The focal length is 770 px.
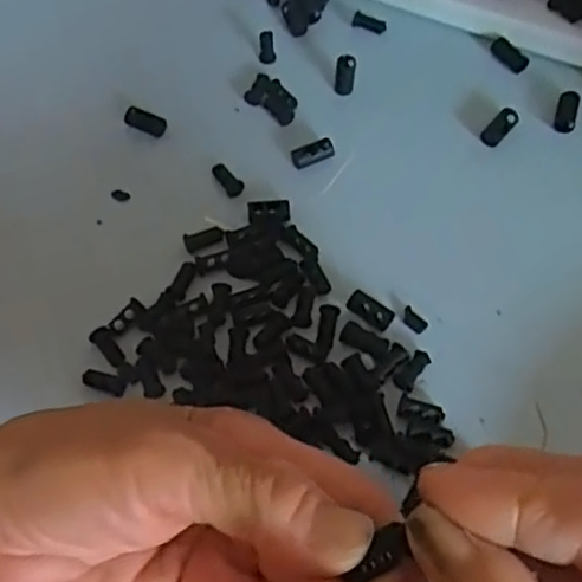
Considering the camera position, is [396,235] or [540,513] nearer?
[540,513]

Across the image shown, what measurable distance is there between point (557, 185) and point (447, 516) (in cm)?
20.6

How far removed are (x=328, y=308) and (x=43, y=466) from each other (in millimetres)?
142

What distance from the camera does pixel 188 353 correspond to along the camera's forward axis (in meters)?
0.29

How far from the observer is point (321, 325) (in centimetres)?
29.9

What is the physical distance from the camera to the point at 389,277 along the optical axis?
31.1 centimetres

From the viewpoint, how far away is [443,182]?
33.3 cm

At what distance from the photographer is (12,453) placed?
19.1 centimetres

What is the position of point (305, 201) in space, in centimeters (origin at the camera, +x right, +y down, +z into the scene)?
(0.6, -3.8, 32.8)

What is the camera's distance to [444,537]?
168 mm

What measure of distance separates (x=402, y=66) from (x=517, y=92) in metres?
0.05

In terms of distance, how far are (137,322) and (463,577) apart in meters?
0.17

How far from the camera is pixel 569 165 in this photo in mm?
338

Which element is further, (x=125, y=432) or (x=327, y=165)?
(x=327, y=165)

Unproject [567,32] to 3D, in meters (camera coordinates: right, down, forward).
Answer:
(0.127, -0.119, 0.356)

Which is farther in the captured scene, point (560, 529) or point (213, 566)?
point (213, 566)

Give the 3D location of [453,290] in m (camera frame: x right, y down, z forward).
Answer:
(0.065, 0.000, 0.310)

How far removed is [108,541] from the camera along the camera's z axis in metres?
0.19

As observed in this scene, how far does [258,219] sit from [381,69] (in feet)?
0.34

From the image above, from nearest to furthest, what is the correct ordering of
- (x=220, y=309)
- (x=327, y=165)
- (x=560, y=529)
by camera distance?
1. (x=560, y=529)
2. (x=220, y=309)
3. (x=327, y=165)

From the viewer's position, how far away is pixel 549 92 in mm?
354

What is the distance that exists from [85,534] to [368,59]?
26.4cm

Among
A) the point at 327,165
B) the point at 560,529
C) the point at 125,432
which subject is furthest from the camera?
the point at 327,165
